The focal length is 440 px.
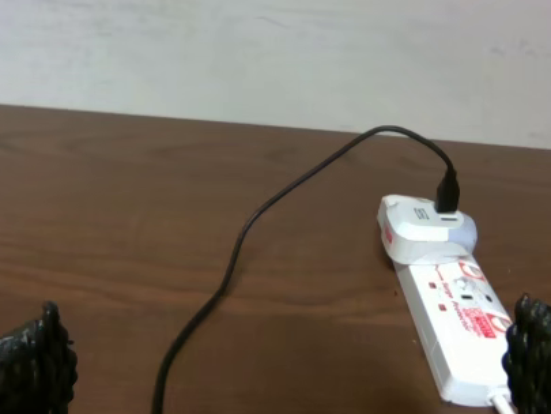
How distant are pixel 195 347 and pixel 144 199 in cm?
19.7

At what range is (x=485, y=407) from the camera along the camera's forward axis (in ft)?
0.912

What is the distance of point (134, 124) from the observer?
607mm

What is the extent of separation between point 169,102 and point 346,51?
249mm

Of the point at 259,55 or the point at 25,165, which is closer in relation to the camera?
the point at 25,165

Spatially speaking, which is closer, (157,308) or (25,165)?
(157,308)

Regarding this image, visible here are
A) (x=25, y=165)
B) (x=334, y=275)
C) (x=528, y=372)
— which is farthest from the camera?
(x=25, y=165)

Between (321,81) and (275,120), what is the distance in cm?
8.4

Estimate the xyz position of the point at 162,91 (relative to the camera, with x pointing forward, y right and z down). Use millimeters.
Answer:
(598, -154, -157)

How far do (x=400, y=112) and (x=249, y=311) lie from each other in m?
0.399

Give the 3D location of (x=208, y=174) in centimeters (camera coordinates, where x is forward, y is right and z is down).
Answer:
(50.4, -7.6, -3.7)

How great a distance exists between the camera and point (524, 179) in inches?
21.51

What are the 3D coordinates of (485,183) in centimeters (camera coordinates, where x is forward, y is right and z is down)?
(53.3, 25.6, -2.9)

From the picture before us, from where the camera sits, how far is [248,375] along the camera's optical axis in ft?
0.948

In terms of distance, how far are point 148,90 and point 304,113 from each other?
0.215m

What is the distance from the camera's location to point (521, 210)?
482mm

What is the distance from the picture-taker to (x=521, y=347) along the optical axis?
0.282 ft

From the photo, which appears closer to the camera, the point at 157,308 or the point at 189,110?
the point at 157,308

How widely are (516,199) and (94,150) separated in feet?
1.643

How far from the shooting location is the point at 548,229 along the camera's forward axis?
0.454 meters

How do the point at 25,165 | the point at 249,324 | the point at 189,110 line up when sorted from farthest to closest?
1. the point at 189,110
2. the point at 25,165
3. the point at 249,324

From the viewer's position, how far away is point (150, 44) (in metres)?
0.564

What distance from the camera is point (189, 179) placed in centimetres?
49.2
